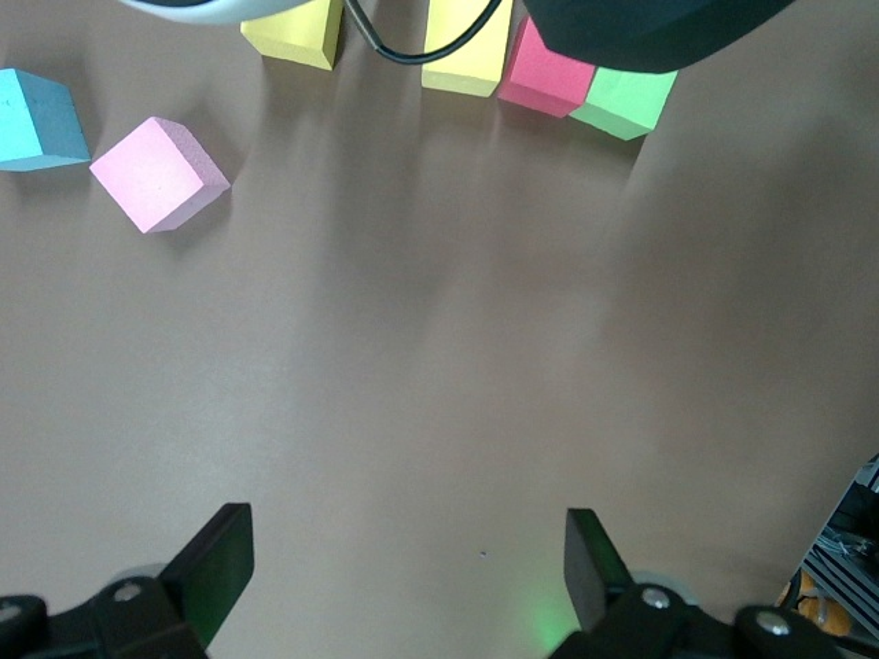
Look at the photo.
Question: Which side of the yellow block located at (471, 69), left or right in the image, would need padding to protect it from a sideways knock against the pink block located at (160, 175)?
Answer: Left

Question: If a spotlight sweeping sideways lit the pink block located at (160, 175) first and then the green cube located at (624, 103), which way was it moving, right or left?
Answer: Right

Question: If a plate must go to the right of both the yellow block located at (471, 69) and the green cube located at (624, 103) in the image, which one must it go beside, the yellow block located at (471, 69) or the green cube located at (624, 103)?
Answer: The green cube

